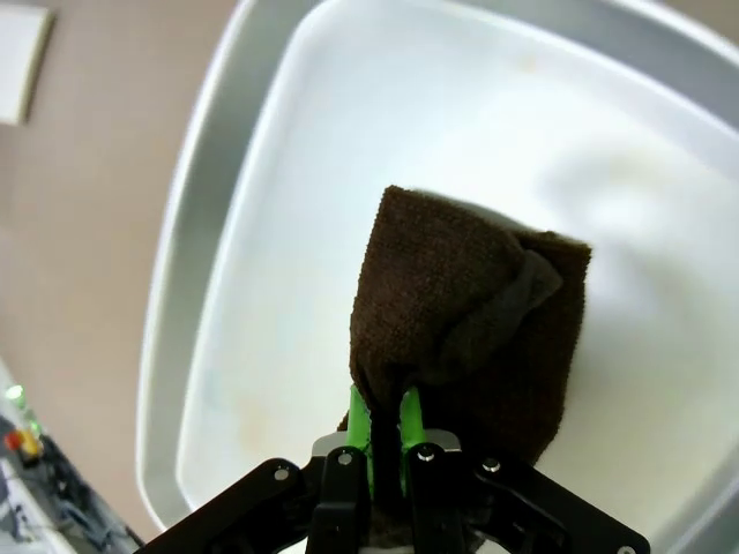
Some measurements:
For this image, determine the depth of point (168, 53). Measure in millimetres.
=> 191 mm from the camera.
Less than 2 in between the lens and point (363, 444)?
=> no
